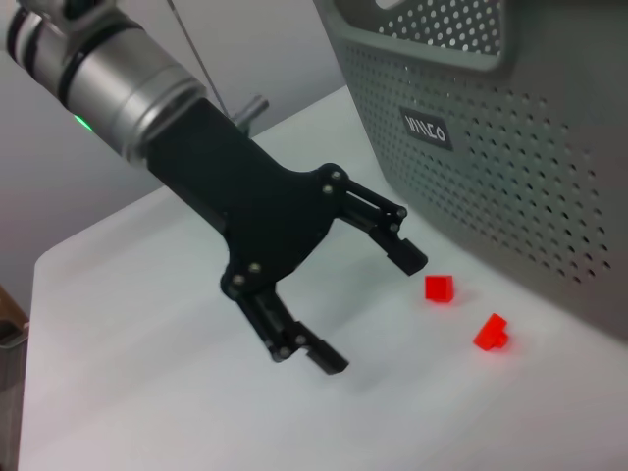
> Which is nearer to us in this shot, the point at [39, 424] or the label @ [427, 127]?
label @ [427, 127]
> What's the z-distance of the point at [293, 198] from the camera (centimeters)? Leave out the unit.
30.4
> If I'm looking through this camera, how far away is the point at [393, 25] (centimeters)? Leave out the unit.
51.0
